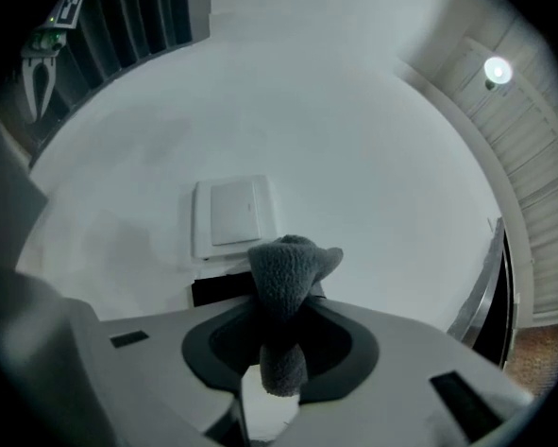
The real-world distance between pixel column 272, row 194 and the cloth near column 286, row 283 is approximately 9.5 centimetres.
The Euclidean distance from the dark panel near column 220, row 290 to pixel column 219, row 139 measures 18.7 centimetres.
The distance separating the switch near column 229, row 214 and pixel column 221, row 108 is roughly 21.1 centimetres.
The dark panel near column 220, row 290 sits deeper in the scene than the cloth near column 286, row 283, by 3.0 centimetres.
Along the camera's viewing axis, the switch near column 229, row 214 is 13.2 centimetres out.
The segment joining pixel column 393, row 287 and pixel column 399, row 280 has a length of 1.5 centimetres.
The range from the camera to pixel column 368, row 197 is 16.8 centimetres.
